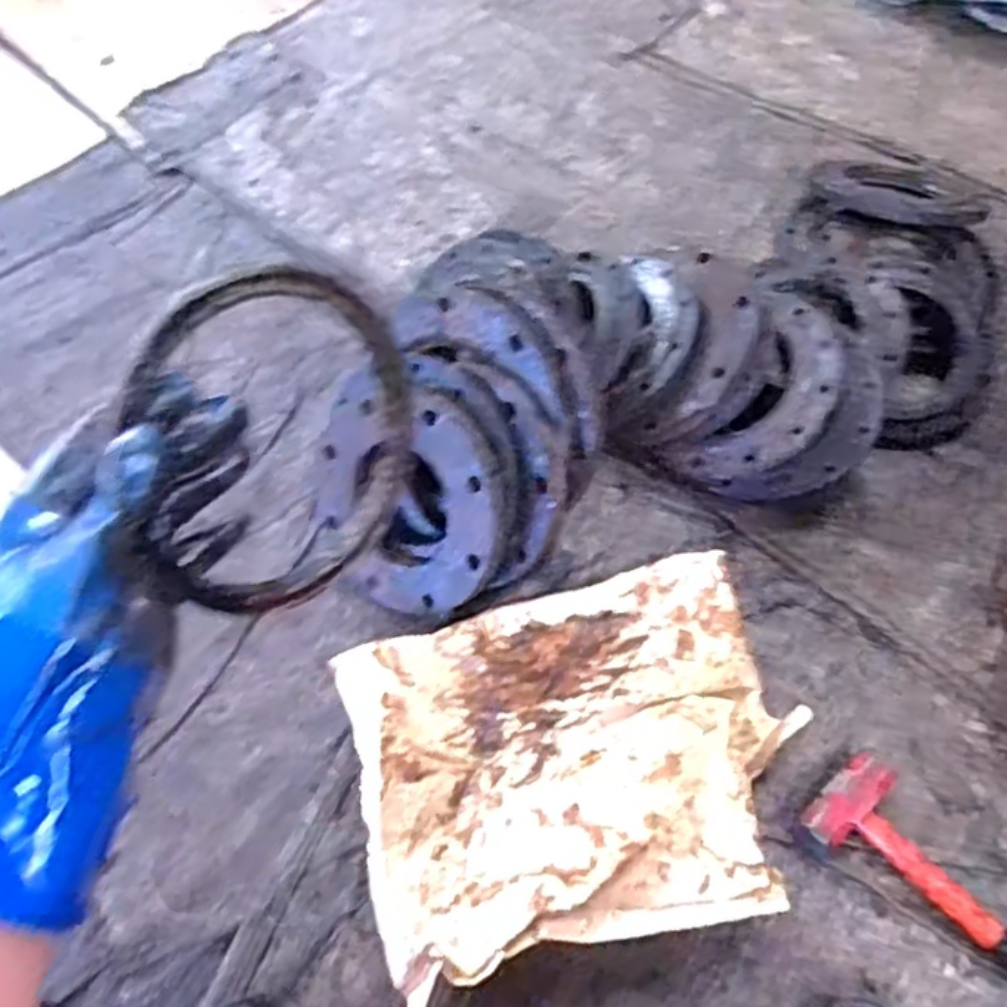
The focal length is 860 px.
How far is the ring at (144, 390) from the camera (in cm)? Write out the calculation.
Edge pixels: (263, 266), (263, 612)
Physical size ≈ 18.4 cm
Size in the image = 612 − 266 = 346 px
Distance = focal length × physical size ÷ size in the image = 860 × 18.4 ÷ 346 = 45.7 cm
